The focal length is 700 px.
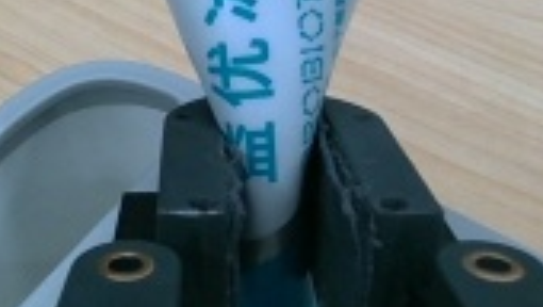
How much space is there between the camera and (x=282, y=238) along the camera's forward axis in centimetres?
9.5

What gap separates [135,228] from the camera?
0.086m

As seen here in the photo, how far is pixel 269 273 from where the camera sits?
0.096 m

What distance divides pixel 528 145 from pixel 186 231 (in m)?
0.233

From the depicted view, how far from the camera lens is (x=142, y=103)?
0.145 m

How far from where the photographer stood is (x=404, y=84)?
0.982 ft

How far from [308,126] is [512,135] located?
21.4 centimetres

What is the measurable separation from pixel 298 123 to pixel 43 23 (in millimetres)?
255

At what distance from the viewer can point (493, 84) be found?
0.301 m

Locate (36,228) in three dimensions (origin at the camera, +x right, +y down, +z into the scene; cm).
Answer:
(-5.3, 1.7, 15.2)

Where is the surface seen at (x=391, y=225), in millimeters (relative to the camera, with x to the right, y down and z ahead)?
(13, 8, 77)

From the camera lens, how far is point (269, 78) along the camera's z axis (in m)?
0.085

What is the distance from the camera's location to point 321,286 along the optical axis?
0.094 metres

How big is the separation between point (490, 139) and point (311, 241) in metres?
0.203

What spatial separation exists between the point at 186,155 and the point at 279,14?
0.021 m

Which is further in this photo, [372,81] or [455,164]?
[372,81]

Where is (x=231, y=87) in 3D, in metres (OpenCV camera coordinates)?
(-0.005, -0.008, 0.086)

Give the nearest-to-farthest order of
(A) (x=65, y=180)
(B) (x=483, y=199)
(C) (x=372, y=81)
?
(A) (x=65, y=180), (B) (x=483, y=199), (C) (x=372, y=81)

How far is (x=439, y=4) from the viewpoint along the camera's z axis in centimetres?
33.1

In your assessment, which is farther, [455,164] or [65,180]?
[455,164]

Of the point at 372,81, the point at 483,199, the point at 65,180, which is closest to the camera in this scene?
the point at 65,180

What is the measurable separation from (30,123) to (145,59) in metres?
0.168
